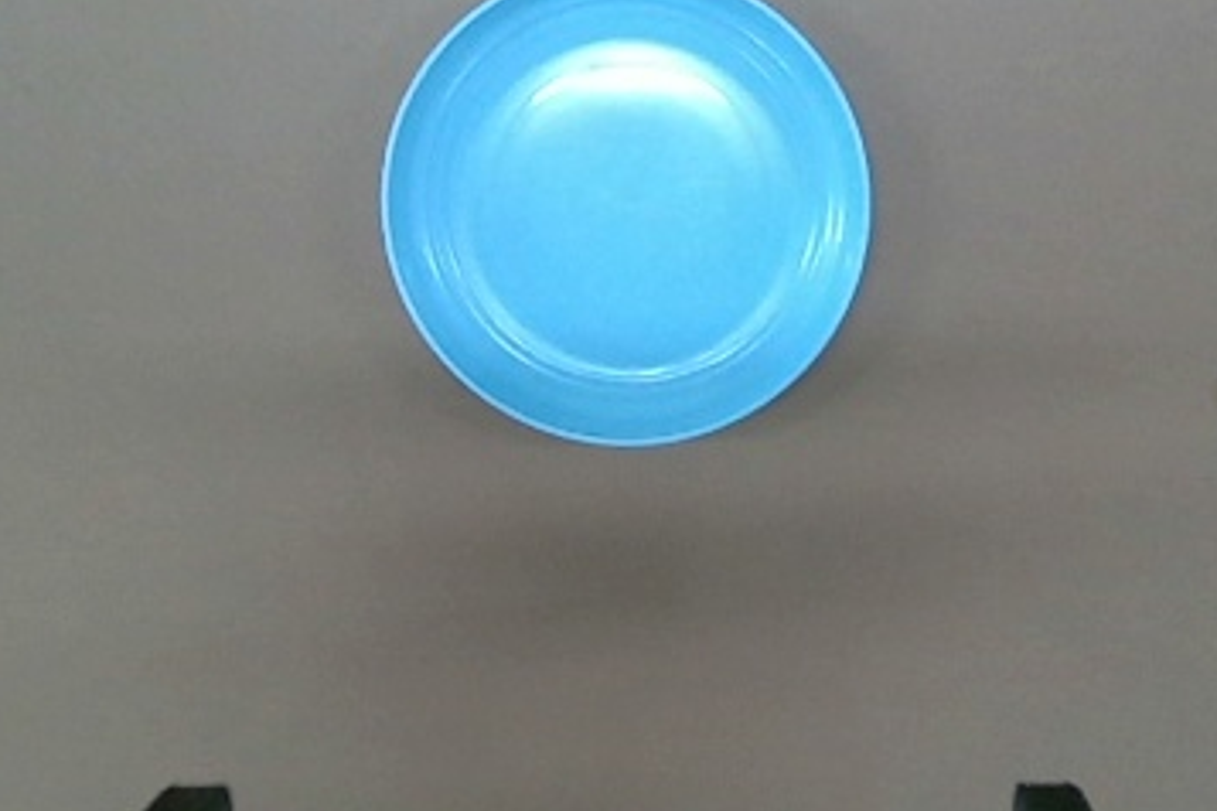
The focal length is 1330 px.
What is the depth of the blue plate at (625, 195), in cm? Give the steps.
Physical span ≈ 19.7 cm
Opposite edges: (383, 202), (867, 202)
Span in the image = 867 - 383 = 484 px
Depth = focal length * physical span / span in the image = 1330 * 19.7 / 484 = 54.1 cm
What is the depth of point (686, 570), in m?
0.590
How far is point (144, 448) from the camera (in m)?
0.578
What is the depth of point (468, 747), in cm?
60.3
